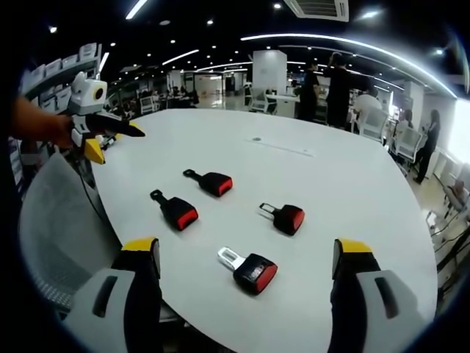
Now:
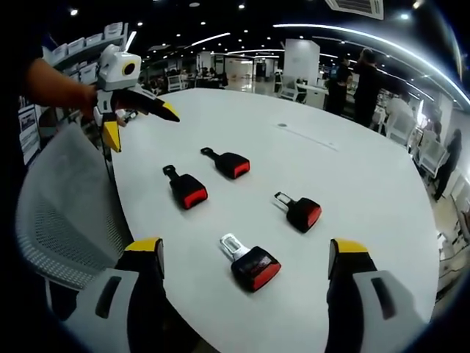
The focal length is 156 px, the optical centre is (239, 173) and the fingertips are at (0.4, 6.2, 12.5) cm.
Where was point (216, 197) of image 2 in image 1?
[205, 216]
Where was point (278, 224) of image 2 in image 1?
[267, 231]
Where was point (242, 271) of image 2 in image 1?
[244, 276]
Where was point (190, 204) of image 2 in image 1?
[183, 225]
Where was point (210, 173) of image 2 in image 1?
[196, 194]
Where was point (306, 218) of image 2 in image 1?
[292, 222]
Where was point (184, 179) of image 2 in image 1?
[173, 202]
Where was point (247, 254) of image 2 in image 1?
[244, 262]
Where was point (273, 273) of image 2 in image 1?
[272, 275]
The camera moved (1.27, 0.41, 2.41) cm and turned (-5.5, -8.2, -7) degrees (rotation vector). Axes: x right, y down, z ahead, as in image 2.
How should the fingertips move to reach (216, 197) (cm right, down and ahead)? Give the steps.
Same point in image 1: (205, 216)
Lens distortion: small
Without the rotation = (205, 216) rotated by (5.5, 8.2, 7) degrees = (224, 197)
Disparity in x = 224 - 216 = 8 px, too small to triangulate
Depth by eye ≈ 29.9 cm
Right of the camera ≈ -4.6 cm
Down from the camera ≈ 4.6 cm
From the fingertips = (right, down, depth) - fingertips = (-4.6, 4.6, 29.9) - (0.4, 6.2, 12.5) = (-5.0, -1.6, 17.4) cm
Is that point where the fingertips would close? no
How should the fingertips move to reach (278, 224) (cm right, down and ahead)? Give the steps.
Same point in image 1: (267, 231)
Lens distortion: small
Without the rotation = (267, 231) rotated by (5.5, 8.2, 7) degrees = (283, 220)
Disparity in x = 283 - 278 = 5 px, too small to triangulate
Depth by eye ≈ 25.1 cm
Right of the camera ≈ 6.6 cm
Down from the camera ≈ 8.7 cm
From the fingertips = (right, down, depth) - fingertips = (6.6, 8.7, 25.1) - (0.4, 6.2, 12.5) = (6.2, 2.5, 12.6) cm
Is that point where the fingertips would close? no
